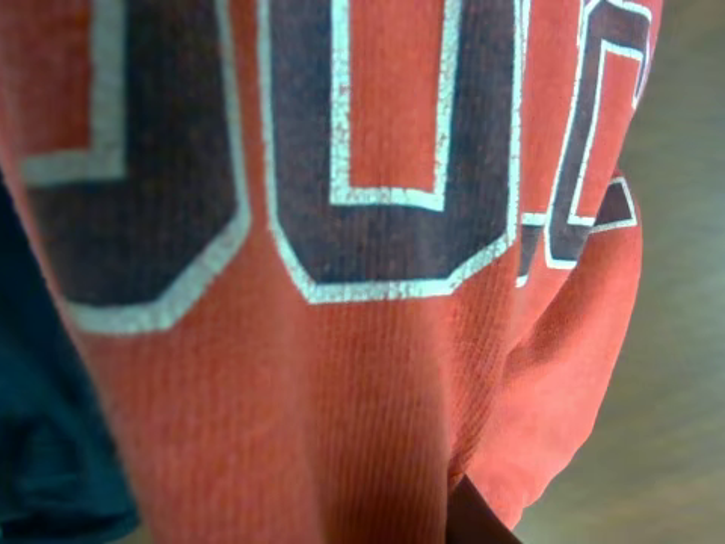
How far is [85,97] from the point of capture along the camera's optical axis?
1.92 inches

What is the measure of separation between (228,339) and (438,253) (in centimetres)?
3.2

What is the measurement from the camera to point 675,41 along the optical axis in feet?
0.537

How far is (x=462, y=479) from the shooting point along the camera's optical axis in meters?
0.069

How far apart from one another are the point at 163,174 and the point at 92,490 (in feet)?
0.816

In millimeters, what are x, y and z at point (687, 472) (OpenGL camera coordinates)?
(150, -92, -222)

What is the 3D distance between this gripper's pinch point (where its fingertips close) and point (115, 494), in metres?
0.208

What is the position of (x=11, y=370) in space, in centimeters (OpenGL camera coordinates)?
(-15.4, -4.3, -21.4)

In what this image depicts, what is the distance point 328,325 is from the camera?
65mm

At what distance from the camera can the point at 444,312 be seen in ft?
0.236

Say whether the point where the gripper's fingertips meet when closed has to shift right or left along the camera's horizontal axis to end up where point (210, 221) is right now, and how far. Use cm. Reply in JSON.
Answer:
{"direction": "left", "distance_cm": 1.7}

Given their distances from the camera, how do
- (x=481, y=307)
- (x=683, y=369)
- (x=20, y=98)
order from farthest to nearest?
(x=683, y=369), (x=481, y=307), (x=20, y=98)

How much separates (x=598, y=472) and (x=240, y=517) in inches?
8.77

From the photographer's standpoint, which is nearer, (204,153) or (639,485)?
(204,153)

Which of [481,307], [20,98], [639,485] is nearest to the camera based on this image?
[20,98]

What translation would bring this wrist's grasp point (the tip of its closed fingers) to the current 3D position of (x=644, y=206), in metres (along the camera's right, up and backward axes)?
(0.107, 0.059, -0.089)

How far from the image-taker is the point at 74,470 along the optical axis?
0.763ft

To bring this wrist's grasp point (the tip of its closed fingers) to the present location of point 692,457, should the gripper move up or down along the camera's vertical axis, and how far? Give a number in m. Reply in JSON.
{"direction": "down", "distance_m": 0.050}

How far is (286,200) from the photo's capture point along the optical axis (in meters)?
0.061

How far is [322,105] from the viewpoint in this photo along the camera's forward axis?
0.062 m

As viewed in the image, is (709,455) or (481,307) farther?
(709,455)

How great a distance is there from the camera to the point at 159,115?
5.1 cm

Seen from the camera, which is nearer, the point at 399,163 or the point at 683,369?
the point at 399,163

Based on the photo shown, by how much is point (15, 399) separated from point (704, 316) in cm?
29.6

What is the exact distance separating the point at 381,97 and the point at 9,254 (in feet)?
0.724

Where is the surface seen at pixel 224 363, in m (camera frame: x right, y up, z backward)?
(-0.016, -0.011, -0.056)

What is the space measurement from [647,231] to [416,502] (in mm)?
165
